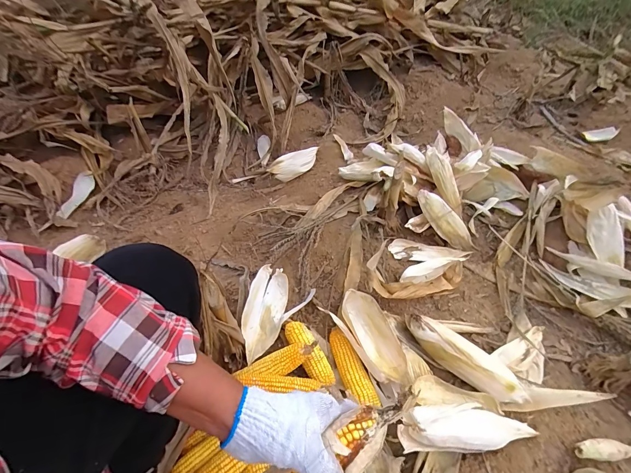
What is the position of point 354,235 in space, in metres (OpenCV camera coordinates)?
(0.101, -0.004, 0.824)

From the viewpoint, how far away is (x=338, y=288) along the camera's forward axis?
0.786 metres

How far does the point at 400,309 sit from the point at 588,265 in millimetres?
545

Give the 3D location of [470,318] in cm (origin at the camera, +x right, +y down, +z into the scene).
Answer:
(38.9, 20.6, 78.7)

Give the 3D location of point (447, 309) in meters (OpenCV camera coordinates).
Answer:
(0.331, 0.185, 0.789)

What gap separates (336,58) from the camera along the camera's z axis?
51.97 inches

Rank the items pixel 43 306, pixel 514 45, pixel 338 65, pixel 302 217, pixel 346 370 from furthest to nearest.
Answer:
1. pixel 514 45
2. pixel 338 65
3. pixel 302 217
4. pixel 346 370
5. pixel 43 306

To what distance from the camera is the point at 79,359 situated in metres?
0.282

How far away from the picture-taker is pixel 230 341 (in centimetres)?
63.8

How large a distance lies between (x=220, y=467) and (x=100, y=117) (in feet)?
4.020

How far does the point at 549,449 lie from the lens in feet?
1.914

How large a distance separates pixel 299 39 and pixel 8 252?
52.53 inches

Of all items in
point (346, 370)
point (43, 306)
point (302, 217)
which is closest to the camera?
point (43, 306)

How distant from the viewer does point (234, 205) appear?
0.978m

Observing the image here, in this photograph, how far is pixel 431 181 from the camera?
0.970m

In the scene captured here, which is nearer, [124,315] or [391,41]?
[124,315]

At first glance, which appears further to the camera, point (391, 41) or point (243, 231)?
point (391, 41)

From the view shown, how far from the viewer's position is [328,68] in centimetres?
135.1

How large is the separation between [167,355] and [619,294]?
1046 mm

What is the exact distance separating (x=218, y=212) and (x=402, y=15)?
120.1 centimetres

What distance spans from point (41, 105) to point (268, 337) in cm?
123.8

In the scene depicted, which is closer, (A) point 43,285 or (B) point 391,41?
(A) point 43,285

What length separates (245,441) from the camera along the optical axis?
0.278 m
